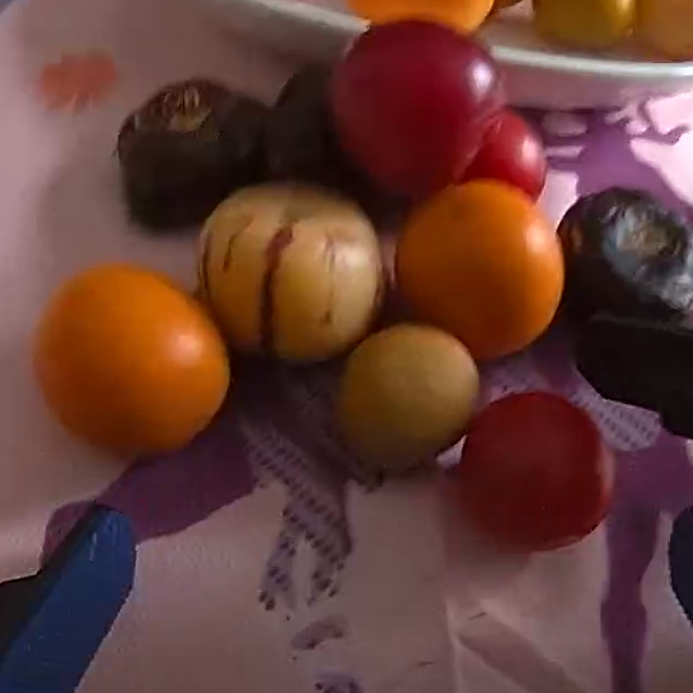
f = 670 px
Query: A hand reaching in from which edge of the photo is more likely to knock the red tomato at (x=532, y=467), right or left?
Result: Right
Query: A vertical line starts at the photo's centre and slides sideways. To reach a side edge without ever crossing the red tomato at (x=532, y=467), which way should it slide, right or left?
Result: Left
